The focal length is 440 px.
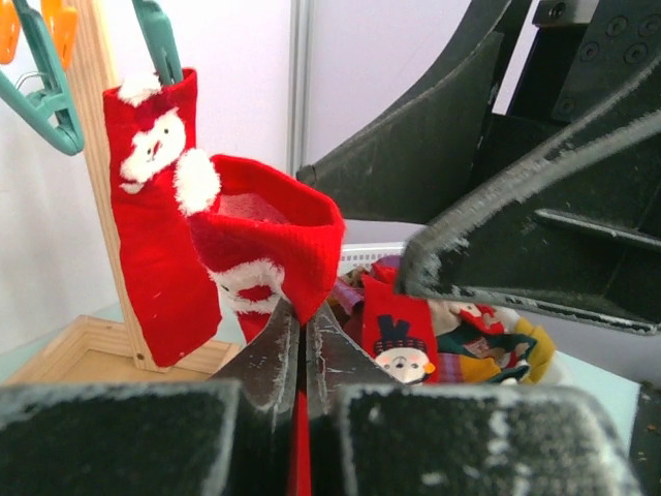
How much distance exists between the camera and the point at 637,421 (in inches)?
23.41

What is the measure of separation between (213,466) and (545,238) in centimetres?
10.5

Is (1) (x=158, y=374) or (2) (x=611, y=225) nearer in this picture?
(2) (x=611, y=225)

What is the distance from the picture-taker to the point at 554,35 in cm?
17.6

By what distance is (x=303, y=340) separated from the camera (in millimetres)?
107

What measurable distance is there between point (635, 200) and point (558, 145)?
0.116 ft

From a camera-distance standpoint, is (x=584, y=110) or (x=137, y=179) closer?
(x=584, y=110)

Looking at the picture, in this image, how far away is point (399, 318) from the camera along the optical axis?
516 mm

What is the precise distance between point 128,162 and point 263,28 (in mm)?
616

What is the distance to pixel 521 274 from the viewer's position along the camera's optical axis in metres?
0.114

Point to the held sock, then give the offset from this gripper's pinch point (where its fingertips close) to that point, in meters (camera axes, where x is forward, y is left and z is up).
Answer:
[268, 243], offset (-0.034, 0.008, 0.019)

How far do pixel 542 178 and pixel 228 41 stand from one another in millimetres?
733

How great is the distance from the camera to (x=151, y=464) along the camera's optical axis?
0.030 metres

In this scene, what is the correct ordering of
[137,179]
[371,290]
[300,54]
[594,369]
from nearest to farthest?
[137,179], [371,290], [594,369], [300,54]

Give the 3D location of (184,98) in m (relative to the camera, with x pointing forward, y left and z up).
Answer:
(0.281, 0.094, 0.096)

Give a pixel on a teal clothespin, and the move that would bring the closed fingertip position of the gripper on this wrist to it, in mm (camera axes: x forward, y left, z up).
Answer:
[159, 36], offset (90, 86, 135)

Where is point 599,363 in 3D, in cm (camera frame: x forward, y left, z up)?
(73.1, -43.3, -18.6)

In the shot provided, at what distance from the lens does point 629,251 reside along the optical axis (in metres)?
0.131

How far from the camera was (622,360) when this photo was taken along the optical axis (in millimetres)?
711
